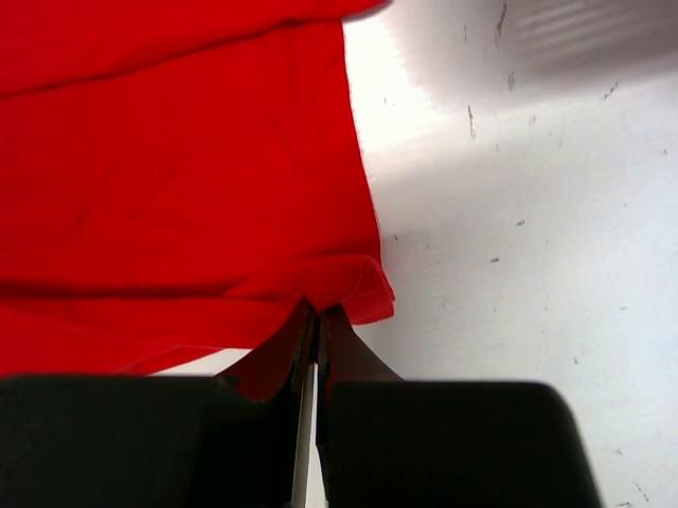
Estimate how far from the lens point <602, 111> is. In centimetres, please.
19.1 centimetres.
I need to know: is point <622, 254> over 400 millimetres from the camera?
No.
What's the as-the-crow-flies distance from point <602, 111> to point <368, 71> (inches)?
4.4 inches.
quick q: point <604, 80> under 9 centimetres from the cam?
No.
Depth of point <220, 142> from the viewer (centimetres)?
19.7 centimetres.
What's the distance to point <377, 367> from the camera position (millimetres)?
85 millimetres.
